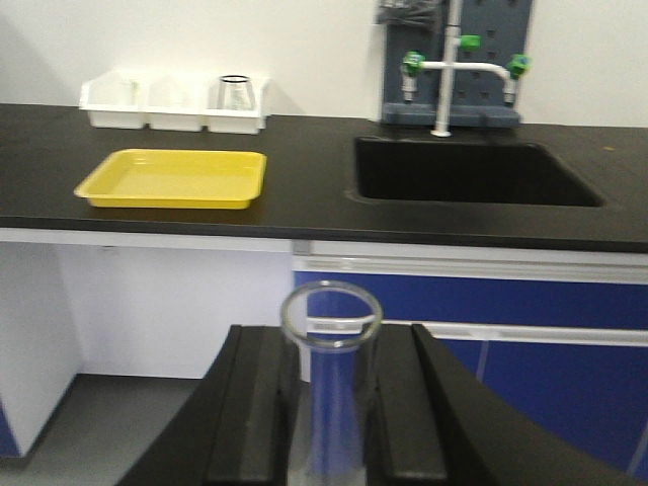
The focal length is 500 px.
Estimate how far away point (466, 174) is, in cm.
140.3
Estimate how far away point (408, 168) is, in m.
1.400
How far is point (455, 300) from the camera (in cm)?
98.9
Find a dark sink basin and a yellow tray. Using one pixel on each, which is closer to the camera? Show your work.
Dark sink basin: at (395, 169), depth ≈ 140.2 cm
Yellow tray: at (136, 177), depth ≈ 108.0 cm
Depths: 108.0 < 140.2
Closer: yellow tray
